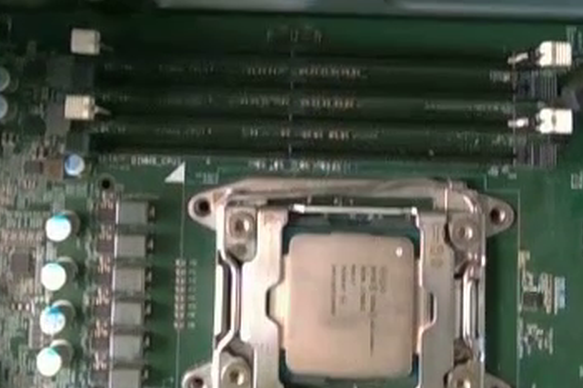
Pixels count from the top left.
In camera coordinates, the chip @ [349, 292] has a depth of 0.20 m.
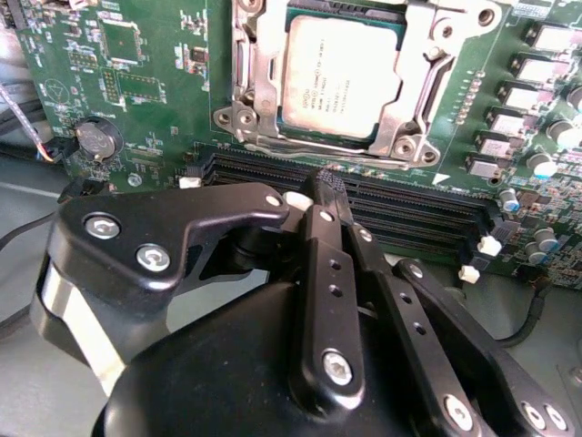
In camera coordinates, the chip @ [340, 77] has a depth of 0.14 m.
